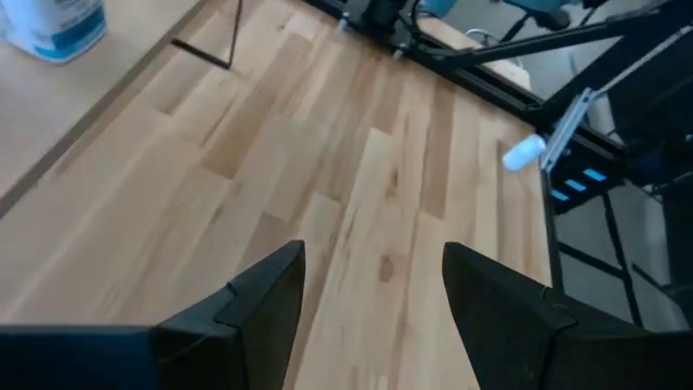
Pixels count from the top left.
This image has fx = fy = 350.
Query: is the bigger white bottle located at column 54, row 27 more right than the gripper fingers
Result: No
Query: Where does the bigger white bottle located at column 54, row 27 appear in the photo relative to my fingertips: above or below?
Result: Above
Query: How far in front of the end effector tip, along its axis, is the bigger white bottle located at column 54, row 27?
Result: 11.4 cm
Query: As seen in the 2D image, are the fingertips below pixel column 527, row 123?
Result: Yes
